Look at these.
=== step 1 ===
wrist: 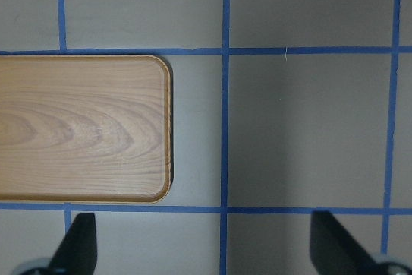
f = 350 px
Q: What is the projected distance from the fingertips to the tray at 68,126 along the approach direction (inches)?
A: 14.7
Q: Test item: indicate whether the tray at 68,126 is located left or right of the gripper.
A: left
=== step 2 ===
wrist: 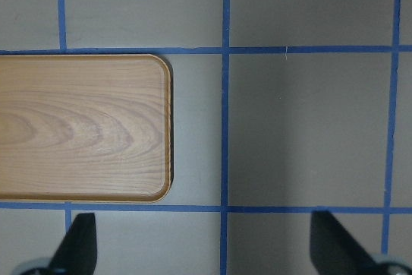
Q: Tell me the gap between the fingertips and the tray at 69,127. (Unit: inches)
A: 16.2
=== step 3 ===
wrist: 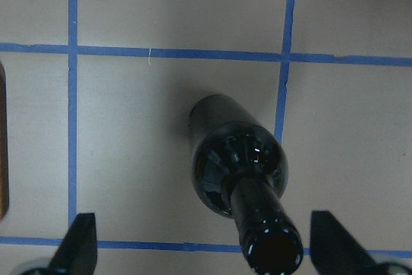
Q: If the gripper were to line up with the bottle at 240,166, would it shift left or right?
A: right
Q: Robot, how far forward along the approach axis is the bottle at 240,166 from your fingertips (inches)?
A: 2.9
